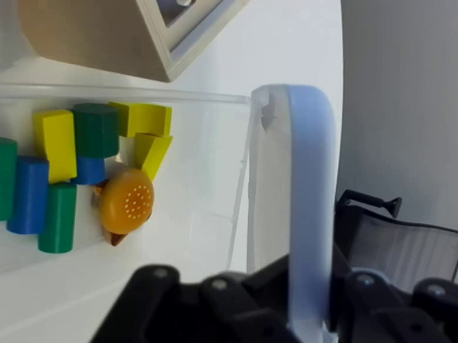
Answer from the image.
Side to side, the width of the orange toy at 125,192 is about 0.069m.
